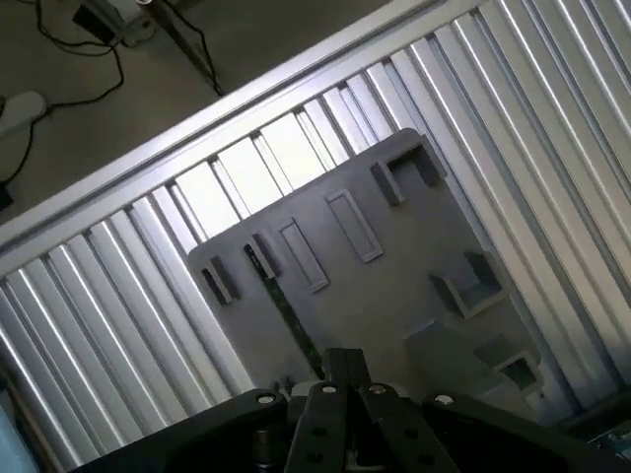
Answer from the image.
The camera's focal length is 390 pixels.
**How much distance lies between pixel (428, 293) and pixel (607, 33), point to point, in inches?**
About 9.9 in.

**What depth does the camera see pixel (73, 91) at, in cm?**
About 116.3 cm.

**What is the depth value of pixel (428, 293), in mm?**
About 303 mm.

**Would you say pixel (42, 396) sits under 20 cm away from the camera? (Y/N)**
N.

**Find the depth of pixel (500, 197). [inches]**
About 12.2 in.

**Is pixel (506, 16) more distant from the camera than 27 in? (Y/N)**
N.

